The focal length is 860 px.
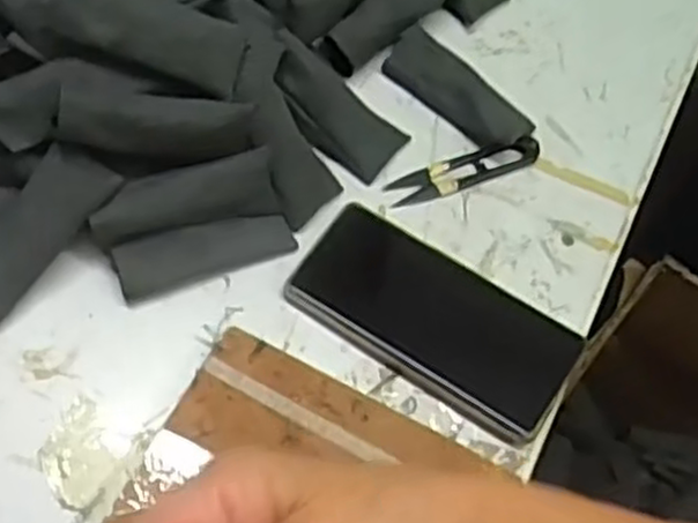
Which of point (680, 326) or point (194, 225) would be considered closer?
point (194, 225)

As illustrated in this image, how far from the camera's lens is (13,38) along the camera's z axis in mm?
474

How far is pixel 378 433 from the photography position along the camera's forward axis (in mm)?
452

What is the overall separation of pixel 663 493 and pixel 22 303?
74.2 centimetres

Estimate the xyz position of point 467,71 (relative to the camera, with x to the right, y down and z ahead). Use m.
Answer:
(0.076, -0.122, 0.561)

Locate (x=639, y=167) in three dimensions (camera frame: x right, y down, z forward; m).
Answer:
(0.183, -0.059, 0.555)

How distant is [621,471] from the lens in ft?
3.072

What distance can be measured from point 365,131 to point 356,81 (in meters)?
0.046

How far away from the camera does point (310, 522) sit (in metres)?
0.252

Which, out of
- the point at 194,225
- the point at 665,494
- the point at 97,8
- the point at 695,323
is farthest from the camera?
the point at 665,494

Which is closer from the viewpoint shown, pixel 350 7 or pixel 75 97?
pixel 75 97

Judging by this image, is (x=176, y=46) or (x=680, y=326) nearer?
(x=176, y=46)

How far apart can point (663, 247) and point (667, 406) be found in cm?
24.5

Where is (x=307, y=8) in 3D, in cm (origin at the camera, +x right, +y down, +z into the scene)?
(-2.5, -15.2, 52.0)

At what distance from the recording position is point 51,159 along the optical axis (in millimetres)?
459

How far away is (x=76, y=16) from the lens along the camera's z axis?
0.433m

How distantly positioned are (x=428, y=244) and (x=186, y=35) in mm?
183

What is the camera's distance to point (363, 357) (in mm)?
484

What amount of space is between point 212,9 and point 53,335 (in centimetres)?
20.9

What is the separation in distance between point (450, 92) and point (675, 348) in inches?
19.35

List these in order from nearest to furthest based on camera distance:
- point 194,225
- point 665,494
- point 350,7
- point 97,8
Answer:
1. point 97,8
2. point 194,225
3. point 350,7
4. point 665,494

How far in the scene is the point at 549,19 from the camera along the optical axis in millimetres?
608

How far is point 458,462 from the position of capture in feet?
1.454
